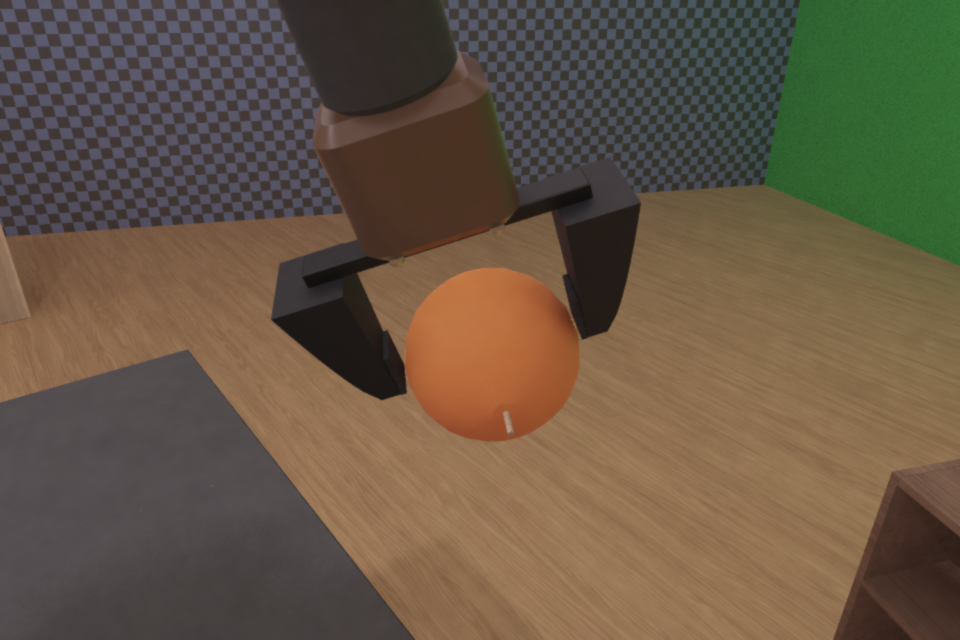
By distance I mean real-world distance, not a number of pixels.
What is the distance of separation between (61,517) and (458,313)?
446 millimetres

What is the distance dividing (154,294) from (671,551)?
215.3 cm

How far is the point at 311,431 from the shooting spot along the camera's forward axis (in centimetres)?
181.7

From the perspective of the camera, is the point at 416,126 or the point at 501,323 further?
the point at 501,323

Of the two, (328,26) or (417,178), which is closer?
(328,26)

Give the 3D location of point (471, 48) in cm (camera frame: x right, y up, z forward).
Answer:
(-4.3, 137.4, 337.5)

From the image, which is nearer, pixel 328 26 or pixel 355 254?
pixel 328 26

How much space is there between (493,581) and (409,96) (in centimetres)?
132.3

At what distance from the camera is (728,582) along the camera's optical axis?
1360 mm

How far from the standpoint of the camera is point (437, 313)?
25.1cm

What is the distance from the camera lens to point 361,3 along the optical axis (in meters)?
0.161

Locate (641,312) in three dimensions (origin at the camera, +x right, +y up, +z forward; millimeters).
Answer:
(605, 28, 2496)

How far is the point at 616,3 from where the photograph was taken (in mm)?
3454

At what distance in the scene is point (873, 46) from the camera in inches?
128.00

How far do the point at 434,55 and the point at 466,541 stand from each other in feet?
4.578

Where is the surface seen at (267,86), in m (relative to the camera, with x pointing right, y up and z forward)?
(-1.026, 1.128, 3.221)

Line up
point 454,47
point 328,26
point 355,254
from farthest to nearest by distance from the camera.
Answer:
point 355,254 > point 454,47 > point 328,26

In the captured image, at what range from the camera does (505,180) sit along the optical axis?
0.661 ft

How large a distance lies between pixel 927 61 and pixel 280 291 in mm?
3626

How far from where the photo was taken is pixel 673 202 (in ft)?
12.440

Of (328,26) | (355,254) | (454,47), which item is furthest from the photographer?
(355,254)

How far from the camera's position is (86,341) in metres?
2.273

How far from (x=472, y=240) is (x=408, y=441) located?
5.242 ft
